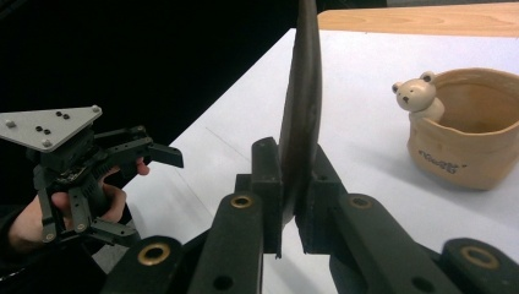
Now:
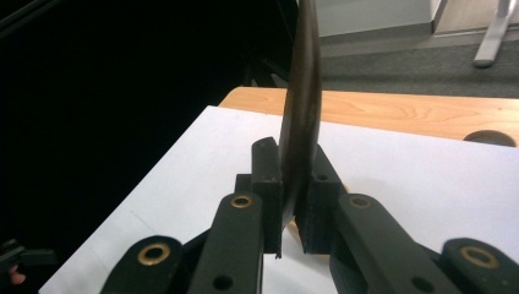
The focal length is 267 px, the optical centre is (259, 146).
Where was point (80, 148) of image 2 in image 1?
[153, 76]
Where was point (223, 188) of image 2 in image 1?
hidden
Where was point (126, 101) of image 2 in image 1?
[198, 32]
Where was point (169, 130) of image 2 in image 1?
[236, 69]
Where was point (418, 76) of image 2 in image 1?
out of view
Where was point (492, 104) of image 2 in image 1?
out of view
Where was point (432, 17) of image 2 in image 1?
out of view
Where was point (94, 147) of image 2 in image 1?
[166, 77]
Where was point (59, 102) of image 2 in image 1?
[137, 26]
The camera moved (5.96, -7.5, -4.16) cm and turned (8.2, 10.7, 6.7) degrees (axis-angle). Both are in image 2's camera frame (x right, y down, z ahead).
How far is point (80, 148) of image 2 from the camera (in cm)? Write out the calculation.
In image 1: (153, 76)
Lens distortion: small
Corrected for the turn = (153, 76) rotated by (-8.2, -10.7, -6.7) degrees = (87, 127)
Disparity in y = 127 − 148 = -21 px
Pixels from centre = 127 − 146 = -19 px
Depth = (focal length × move down − pixels from centre × move ahead) ÷ disparity = (267 × (-7.5) − (-19) × (-4.16)) ÷ (-21) = (-2002.5 − 79.04) ÷ (-21) = -2081.54 ÷ (-21) = 99.1 cm
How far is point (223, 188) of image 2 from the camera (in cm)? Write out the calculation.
In image 1: hidden, so can't triangulate
Estimated depth ≈ 45.6 cm
